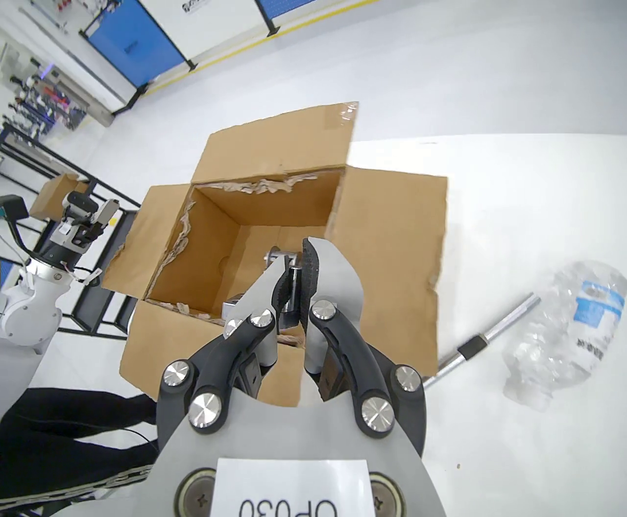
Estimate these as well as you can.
**Question:** please estimate depth for the spot at x=191, y=99
**Answer:** It's roughly 105.0in from the lens.

**Question:** please estimate depth for the spot at x=137, y=61
**Answer:** It's roughly 129.5in from the lens.

**Question:** please estimate depth for the spot at x=113, y=155
**Answer:** It's roughly 119.9in from the lens.

**Question:** please estimate depth for the spot at x=482, y=132
**Answer:** It's roughly 42.1in from the lens.

**Question:** please estimate depth for the spot at x=497, y=422
**Answer:** It's roughly 10.3in from the lens.

**Question:** please estimate depth for the spot at x=131, y=231
**Answer:** It's roughly 18.0in from the lens.

